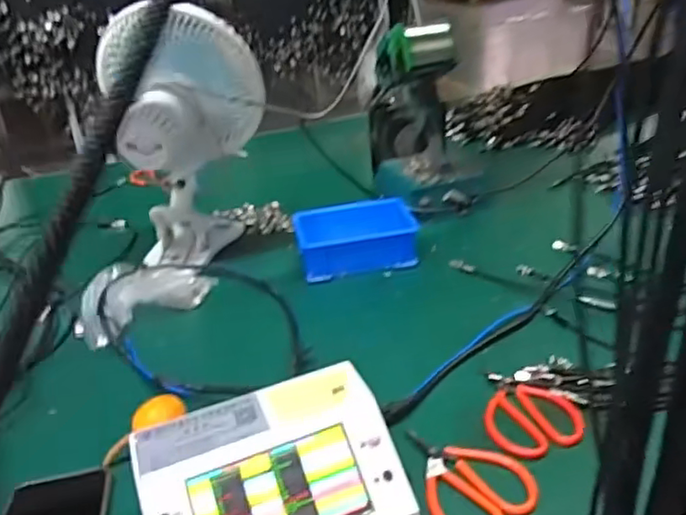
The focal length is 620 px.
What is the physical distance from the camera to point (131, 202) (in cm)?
92.1

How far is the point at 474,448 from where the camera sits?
1.654ft

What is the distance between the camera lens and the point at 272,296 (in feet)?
2.391

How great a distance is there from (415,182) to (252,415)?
20.68 inches

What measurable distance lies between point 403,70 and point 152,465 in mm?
609

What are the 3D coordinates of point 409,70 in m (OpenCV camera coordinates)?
(0.090, -0.251, 0.820)

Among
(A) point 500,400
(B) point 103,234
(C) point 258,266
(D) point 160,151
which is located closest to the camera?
(A) point 500,400

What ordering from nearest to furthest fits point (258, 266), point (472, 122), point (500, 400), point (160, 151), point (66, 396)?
point (500, 400), point (66, 396), point (160, 151), point (258, 266), point (472, 122)

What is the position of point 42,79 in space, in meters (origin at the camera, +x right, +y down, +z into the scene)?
(-0.767, -0.455, 1.578)

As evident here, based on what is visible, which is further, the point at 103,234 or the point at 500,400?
the point at 103,234

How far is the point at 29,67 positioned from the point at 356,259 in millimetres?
1211

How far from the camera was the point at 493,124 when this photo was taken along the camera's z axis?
1.106m

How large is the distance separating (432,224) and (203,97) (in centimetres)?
34.6

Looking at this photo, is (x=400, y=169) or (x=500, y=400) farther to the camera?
(x=400, y=169)

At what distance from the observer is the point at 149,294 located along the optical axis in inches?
27.96

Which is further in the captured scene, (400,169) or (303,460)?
(400,169)

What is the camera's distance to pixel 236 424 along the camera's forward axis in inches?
17.29

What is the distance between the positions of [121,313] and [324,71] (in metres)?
1.271

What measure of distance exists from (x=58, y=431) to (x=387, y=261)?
1.294ft

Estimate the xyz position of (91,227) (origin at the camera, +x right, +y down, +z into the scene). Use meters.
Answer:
(-0.357, -0.043, 0.883)

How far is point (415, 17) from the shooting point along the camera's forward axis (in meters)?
1.769

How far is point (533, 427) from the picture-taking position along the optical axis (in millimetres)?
515

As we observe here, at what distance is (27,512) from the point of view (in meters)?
0.498
